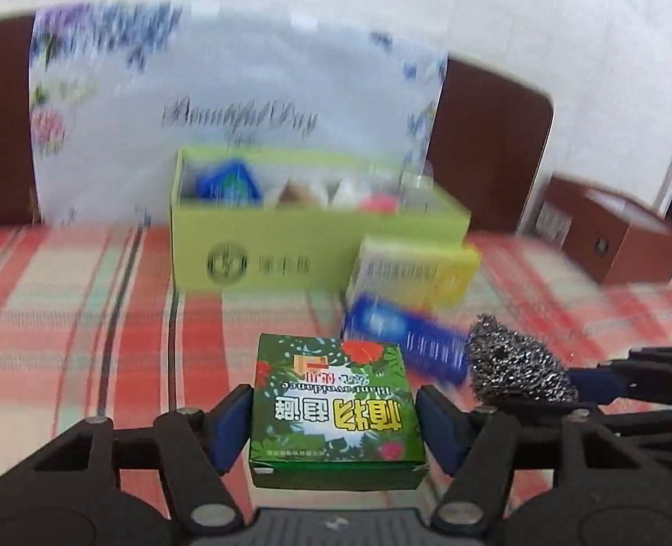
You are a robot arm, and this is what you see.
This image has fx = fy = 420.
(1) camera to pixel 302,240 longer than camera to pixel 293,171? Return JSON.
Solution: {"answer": false}
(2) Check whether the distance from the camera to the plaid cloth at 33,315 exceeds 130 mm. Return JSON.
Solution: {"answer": true}
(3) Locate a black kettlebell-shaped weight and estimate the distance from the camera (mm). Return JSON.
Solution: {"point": null, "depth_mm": null}
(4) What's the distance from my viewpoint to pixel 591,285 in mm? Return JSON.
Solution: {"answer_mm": 550}
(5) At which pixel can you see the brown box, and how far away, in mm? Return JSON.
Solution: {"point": [609, 236], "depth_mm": 531}
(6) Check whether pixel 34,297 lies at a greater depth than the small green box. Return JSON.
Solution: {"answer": true}
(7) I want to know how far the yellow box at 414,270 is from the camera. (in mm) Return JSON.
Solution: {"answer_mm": 385}
